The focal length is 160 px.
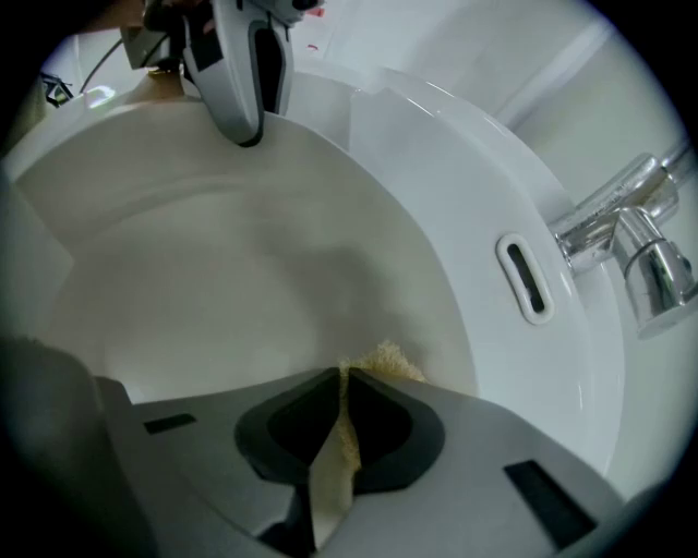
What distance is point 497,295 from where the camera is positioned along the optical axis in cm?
7.6

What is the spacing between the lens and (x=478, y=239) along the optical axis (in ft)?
0.276

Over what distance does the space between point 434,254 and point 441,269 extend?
1.2 centimetres

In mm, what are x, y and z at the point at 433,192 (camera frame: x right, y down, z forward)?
(63, -66, 104)

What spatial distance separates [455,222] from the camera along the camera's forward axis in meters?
0.094

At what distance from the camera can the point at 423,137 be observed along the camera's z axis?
0.331 feet

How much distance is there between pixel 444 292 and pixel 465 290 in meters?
0.013

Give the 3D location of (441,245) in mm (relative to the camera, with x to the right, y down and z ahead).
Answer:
(65, -26, 104)

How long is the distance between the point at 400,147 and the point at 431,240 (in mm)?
92

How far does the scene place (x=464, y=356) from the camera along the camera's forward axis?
0.279ft

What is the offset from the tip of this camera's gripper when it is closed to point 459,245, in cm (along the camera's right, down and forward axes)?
(7.9, -7.7, -1.3)

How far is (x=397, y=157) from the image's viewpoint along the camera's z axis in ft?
0.407

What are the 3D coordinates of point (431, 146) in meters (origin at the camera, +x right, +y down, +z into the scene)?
(0.065, -0.106, 0.098)

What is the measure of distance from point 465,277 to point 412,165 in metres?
0.098

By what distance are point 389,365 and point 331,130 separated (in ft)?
0.921

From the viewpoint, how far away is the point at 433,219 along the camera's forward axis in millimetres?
106

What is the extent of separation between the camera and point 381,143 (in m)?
0.136

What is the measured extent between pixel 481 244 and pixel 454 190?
4.2 centimetres

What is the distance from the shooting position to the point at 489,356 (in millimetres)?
78
